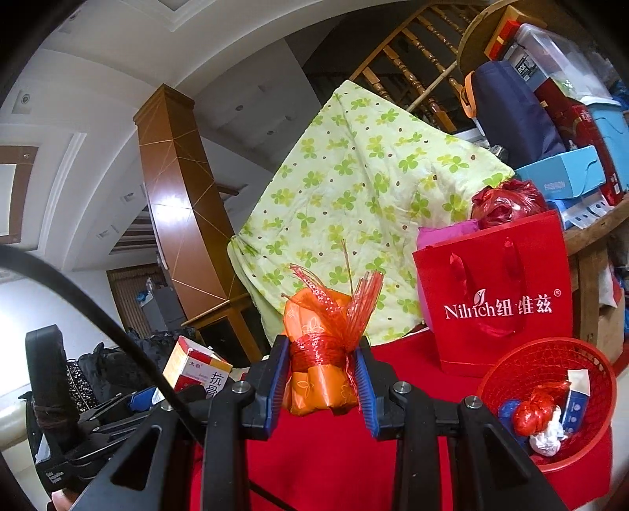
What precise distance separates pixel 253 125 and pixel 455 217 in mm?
3237

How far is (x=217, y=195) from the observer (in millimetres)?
1608

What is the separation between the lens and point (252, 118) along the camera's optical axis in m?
2.71

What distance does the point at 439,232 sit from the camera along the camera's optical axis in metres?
0.71

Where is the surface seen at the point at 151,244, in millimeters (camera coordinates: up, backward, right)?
(675, -4162, -3495)

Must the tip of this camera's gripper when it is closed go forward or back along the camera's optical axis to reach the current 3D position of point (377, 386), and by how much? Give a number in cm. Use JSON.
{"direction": "back", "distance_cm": 5.0}

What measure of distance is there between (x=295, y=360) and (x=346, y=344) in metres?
0.03

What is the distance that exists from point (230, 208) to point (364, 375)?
4.87m

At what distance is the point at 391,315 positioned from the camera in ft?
3.61

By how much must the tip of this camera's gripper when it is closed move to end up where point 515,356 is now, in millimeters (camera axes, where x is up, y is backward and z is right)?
(-99, -165, 335)

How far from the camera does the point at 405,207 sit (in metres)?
0.90

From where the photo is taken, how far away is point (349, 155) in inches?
48.51

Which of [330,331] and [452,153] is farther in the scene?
[452,153]

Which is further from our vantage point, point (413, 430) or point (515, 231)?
point (515, 231)

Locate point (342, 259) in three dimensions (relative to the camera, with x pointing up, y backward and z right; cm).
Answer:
(9.4, -128.3, 12.7)

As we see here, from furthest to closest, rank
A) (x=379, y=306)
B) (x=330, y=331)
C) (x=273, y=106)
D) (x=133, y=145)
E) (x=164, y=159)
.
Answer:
1. (x=273, y=106)
2. (x=133, y=145)
3. (x=164, y=159)
4. (x=379, y=306)
5. (x=330, y=331)

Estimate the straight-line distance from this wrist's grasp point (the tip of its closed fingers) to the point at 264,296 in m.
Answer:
1.23

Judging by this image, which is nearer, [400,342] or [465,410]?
[465,410]

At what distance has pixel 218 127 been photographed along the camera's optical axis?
2512 millimetres

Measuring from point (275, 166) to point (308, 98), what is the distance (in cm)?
166.0

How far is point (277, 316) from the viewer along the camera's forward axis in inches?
55.42

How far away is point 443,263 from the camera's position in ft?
1.57

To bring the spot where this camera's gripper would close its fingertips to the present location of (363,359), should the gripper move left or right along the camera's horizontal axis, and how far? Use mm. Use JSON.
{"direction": "right", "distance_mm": 18}

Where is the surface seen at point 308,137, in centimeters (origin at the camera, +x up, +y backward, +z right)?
(84.8, -130.1, -5.8)

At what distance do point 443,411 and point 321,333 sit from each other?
66 mm

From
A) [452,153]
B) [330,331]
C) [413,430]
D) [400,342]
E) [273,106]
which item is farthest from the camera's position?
[273,106]

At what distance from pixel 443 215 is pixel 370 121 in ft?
2.25
